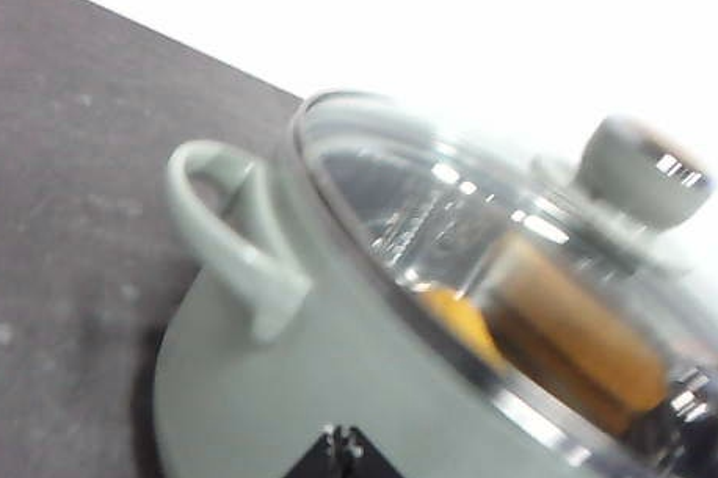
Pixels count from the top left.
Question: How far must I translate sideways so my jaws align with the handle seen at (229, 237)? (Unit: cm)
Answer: 3.1 centimetres left.

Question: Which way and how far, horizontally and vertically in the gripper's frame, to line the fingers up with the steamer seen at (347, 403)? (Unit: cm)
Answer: 0.1 centimetres right; 2.3 centimetres down.

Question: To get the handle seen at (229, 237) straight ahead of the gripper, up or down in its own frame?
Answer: Up.

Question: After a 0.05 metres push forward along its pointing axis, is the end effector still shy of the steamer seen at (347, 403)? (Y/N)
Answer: Y.

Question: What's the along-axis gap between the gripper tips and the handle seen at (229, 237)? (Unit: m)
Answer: 0.078 metres.

